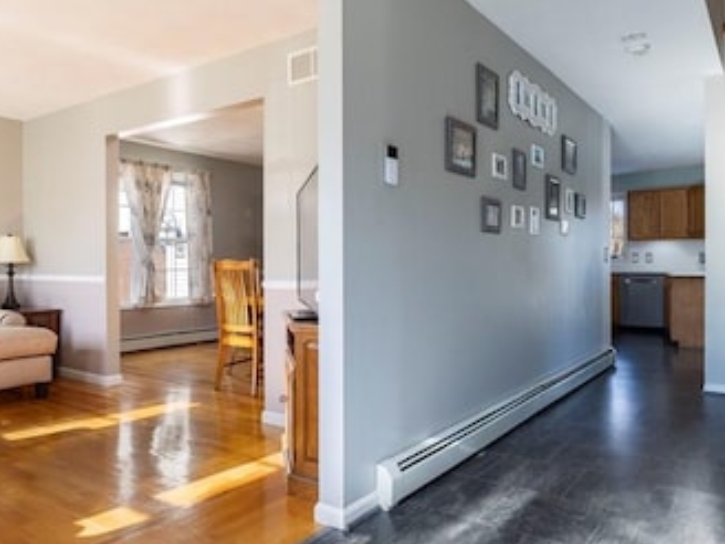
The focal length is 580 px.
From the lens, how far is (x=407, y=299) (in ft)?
8.79

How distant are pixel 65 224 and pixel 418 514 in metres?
4.51

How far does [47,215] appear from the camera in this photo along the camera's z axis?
563 centimetres

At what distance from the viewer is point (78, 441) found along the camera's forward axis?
3.53m

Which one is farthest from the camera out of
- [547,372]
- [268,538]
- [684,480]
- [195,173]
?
[195,173]

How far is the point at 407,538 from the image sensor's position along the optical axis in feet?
7.29

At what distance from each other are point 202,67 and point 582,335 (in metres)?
3.90

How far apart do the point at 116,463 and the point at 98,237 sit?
2588 mm

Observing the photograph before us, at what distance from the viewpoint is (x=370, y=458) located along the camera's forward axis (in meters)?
2.45

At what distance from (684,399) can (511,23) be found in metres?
3.06

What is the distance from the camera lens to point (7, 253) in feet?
18.1

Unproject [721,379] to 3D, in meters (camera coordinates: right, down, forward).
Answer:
(2.90, 0.87, 4.58)

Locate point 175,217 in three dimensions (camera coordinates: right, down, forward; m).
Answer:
(-2.41, -0.70, 7.50)

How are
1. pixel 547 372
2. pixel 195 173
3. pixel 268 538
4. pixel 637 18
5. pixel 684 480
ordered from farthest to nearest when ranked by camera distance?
1. pixel 195 173
2. pixel 547 372
3. pixel 637 18
4. pixel 684 480
5. pixel 268 538

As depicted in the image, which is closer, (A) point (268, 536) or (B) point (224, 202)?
(A) point (268, 536)

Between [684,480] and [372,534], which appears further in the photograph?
[684,480]

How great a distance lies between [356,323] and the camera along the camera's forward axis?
235cm

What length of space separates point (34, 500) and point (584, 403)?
3536 millimetres

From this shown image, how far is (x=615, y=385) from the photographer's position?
15.9 ft

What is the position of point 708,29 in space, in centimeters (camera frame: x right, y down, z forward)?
(220, -154, 361)

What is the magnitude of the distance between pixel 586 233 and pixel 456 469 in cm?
314

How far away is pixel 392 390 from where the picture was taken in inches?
101

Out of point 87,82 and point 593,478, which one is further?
point 87,82
